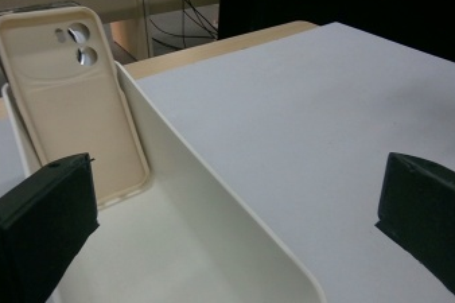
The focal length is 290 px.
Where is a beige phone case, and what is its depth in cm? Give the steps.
Location: (50, 41)
Edge pixels: (39, 11), (107, 202)
Apparent span = √((107 − 39)² + (202 − 11)²) = 203 px
Actual span ≈ 17.2 cm
Depth = focal length × actual span ÷ apparent span = 290 × 17.2 ÷ 203 = 24.6 cm
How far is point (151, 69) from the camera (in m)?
0.51
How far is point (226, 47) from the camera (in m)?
0.59
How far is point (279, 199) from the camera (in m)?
0.28
